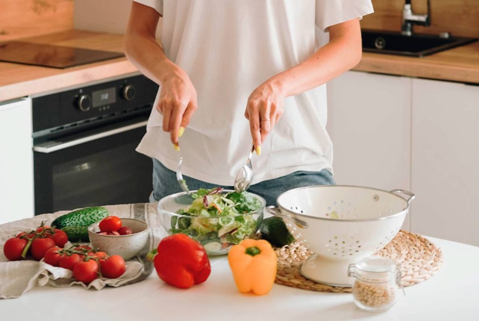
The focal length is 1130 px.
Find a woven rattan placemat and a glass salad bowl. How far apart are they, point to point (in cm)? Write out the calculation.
Woven rattan placemat: pixel (397, 250), depth ≈ 242.3 cm
Glass salad bowl: pixel (213, 217), depth ≈ 232.7 cm
Gap in the image plane ≈ 40.2 cm
Depth gap = 242.3 - 232.7 = 9.6 cm
Distance = √(gap in the image plane² + depth gap²) = √(40.2² + 9.6²) = 41.3 cm
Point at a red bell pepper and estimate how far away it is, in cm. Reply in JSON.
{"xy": [181, 261], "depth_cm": 223.0}
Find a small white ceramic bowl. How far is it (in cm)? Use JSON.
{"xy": [121, 241], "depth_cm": 234.7}
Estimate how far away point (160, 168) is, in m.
2.844
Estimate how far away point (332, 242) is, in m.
2.213
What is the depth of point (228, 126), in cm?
273.7
